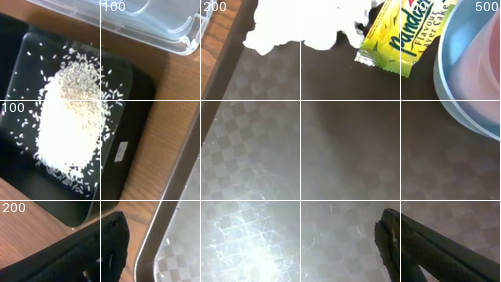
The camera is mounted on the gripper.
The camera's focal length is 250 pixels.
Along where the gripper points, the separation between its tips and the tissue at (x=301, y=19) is 0.158 m.
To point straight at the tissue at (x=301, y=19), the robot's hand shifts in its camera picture up.
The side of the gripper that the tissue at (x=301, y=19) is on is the right.
